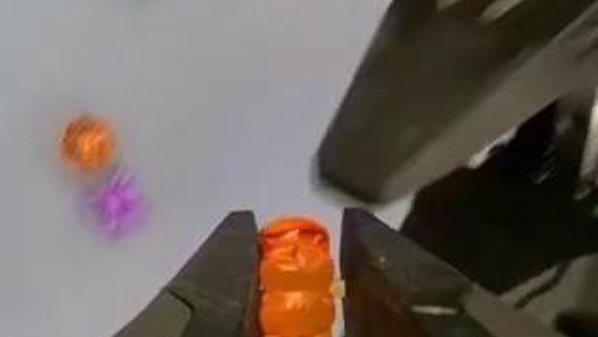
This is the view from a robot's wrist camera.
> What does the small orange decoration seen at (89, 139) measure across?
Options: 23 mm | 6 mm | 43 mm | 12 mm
23 mm
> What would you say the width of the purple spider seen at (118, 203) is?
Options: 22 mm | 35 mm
22 mm
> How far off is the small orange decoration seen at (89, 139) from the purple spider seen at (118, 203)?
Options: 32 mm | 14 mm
32 mm
